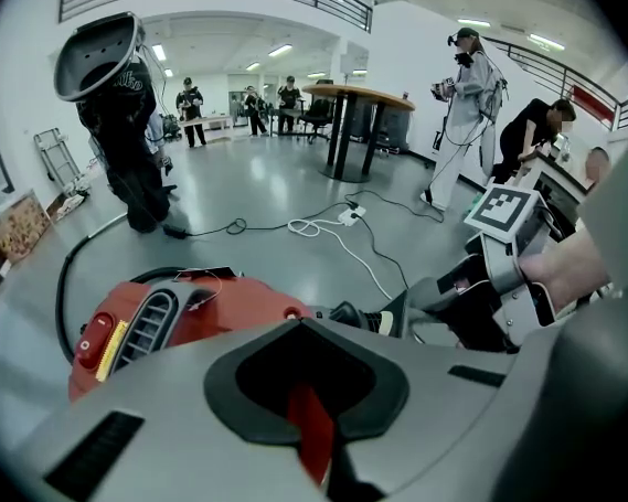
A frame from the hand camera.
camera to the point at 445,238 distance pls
I'd say 102.5 centimeters.
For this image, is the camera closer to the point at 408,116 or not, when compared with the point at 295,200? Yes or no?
No.
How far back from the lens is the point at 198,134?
The camera is 248.0 centimeters from the point at 198,134.
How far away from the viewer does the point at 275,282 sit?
It's about 62.4 centimeters away.
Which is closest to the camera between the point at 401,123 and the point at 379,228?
The point at 379,228 is in front.
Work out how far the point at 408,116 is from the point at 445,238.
Estimated: 330.0 centimeters.
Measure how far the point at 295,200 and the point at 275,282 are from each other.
That's roughly 65.1 centimeters.
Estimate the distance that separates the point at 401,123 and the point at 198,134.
My estimate is 415.6 centimeters.
